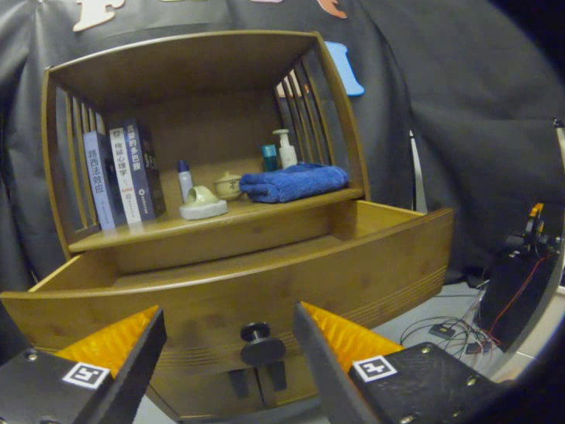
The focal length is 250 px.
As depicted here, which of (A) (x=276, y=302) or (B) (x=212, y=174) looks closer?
(A) (x=276, y=302)

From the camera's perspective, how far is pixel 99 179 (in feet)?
1.451

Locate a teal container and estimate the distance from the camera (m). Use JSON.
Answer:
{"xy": [268, 157], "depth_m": 0.692}

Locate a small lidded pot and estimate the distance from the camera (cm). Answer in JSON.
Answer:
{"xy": [227, 185], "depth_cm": 60.8}

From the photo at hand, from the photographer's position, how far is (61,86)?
312 mm

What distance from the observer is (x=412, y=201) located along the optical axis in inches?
46.35

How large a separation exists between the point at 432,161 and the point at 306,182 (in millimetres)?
988

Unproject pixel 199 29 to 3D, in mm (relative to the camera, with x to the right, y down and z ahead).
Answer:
(-245, -757, 642)

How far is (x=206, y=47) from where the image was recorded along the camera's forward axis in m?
0.405

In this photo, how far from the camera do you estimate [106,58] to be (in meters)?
0.311

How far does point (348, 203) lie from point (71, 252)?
0.508m

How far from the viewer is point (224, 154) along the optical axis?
2.335ft

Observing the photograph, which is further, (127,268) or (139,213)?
(139,213)

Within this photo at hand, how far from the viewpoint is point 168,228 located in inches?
14.21

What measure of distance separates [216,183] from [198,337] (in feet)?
1.637

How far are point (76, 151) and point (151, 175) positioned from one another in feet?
0.670

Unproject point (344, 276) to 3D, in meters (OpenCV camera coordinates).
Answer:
(0.053, 0.060, 0.199)

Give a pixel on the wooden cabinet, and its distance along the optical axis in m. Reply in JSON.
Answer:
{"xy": [199, 157], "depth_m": 0.687}

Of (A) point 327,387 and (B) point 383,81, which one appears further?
(B) point 383,81

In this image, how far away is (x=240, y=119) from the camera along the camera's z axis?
0.717m
